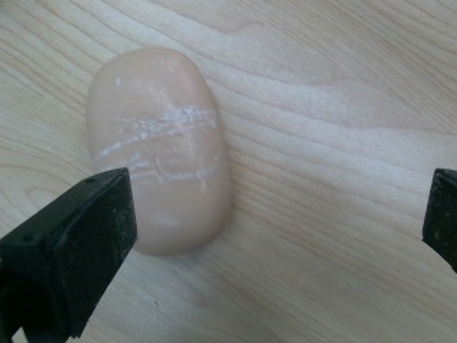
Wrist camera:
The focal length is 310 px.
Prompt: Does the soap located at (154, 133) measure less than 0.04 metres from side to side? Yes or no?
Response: No

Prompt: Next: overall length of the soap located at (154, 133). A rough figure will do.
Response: Around 9 centimetres

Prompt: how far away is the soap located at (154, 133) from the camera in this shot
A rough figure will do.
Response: Around 13 centimetres

